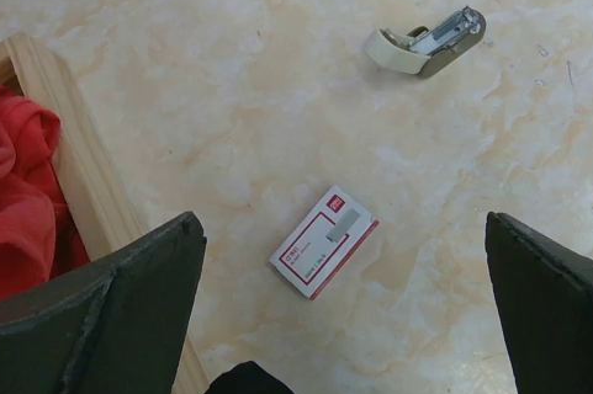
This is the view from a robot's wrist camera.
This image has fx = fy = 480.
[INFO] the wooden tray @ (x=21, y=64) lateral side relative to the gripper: left
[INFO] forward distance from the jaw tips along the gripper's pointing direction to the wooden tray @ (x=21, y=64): 0.20 m
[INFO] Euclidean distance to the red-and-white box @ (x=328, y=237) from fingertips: 0.17 m
